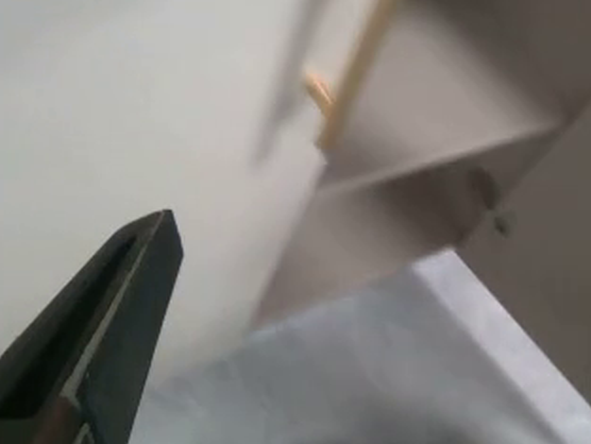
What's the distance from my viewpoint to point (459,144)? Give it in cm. 61.1 cm
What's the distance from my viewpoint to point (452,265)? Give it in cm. 104.9 cm
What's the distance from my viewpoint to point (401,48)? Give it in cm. 66.9 cm
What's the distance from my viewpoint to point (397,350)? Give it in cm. 93.4 cm
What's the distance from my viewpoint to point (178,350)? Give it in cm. 64.6 cm
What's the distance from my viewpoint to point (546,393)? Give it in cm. 95.5 cm
